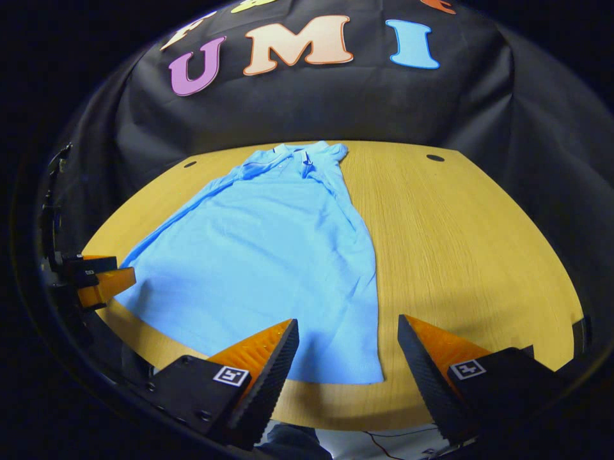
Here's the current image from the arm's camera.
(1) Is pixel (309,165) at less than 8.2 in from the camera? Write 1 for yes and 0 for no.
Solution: 0
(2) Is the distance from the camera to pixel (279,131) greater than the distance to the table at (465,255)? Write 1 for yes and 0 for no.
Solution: 1
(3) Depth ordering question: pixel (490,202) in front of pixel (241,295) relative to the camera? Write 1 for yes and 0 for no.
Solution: 0
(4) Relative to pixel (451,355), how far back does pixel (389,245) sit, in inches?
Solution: about 6.7 in
